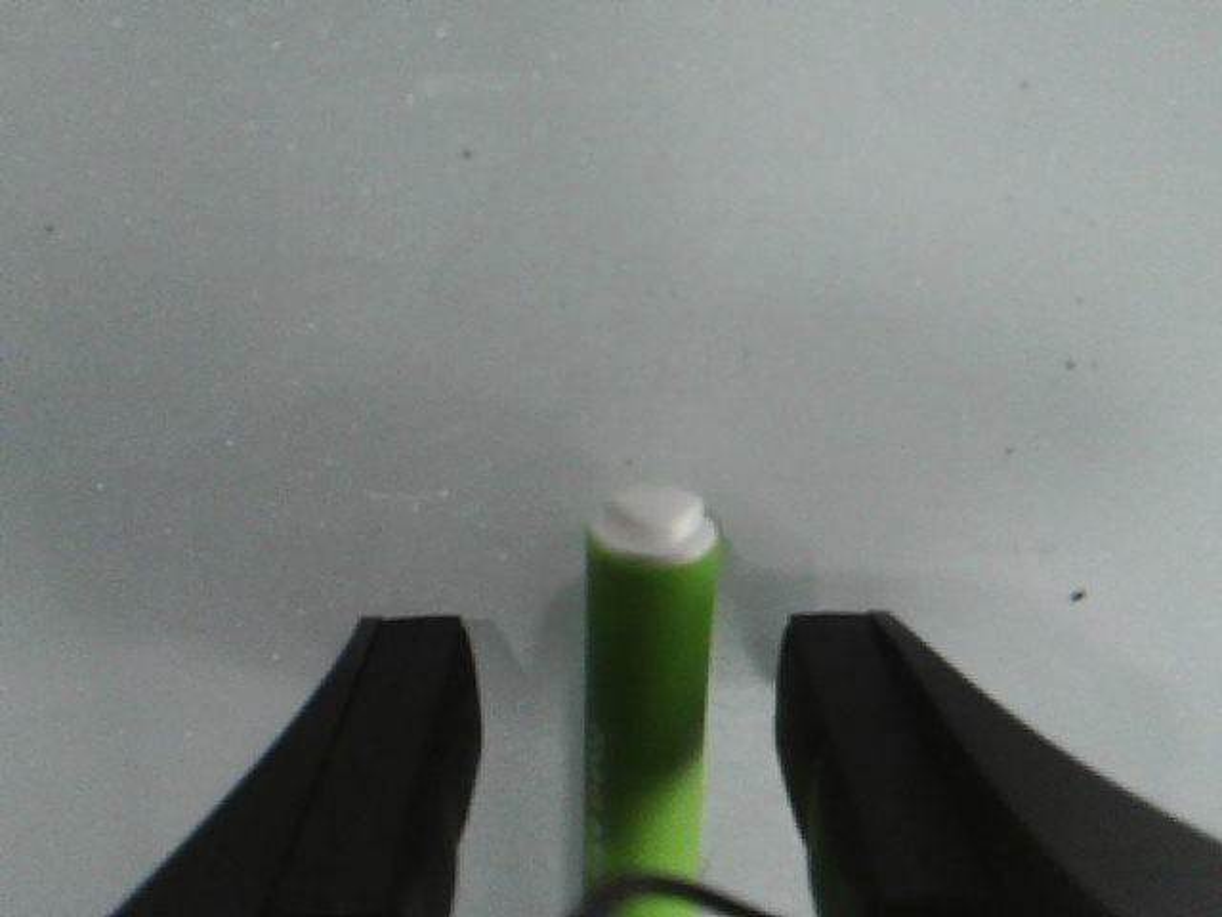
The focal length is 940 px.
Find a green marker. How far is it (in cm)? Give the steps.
Position in the image: (650, 688)
Edges: (584, 691), (706, 694)
Size in the image = √((706 - 584)² + (694 - 691)²) = 122 px
Real size ≈ 1.6 cm
Depth = focal length × real size / size in the image = 940 × 1.6 / 122 = 12.3 cm
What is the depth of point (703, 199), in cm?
11.2
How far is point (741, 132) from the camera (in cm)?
11.0
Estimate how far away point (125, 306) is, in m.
0.113
